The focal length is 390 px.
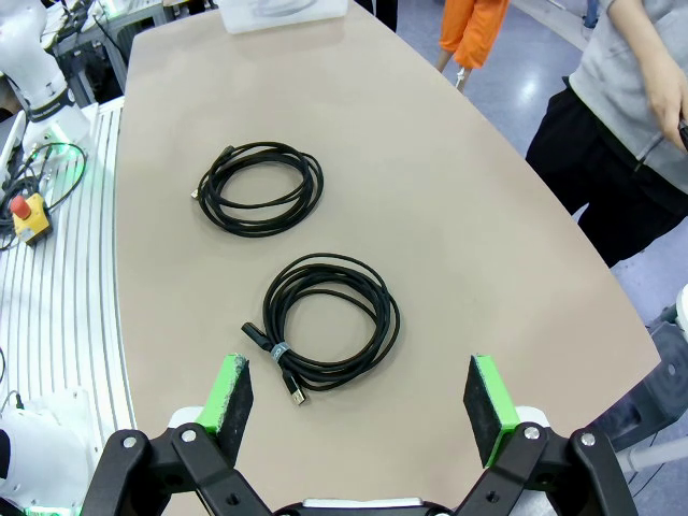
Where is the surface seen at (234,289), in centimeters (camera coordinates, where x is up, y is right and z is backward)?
(-2.5, -12.3, -42.3)

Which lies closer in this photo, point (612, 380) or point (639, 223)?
point (612, 380)

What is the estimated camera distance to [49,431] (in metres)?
0.387

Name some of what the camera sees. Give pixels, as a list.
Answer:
- bin (274, 12)

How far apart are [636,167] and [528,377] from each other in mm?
538

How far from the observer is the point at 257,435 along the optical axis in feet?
1.118

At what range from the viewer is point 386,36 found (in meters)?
0.751

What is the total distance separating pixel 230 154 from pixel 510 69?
2.575 meters

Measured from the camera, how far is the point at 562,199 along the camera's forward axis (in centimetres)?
83.4

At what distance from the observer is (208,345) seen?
1.271 ft

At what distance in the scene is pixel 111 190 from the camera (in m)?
0.708

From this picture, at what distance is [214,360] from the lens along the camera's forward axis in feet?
1.246

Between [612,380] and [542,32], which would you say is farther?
[542,32]

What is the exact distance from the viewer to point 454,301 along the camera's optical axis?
1.364 feet

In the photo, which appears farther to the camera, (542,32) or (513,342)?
(542,32)

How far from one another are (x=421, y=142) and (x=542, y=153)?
1.417ft

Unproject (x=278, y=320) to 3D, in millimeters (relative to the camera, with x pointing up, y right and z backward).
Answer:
(-55, -68, -393)

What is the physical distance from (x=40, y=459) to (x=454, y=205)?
2.068ft
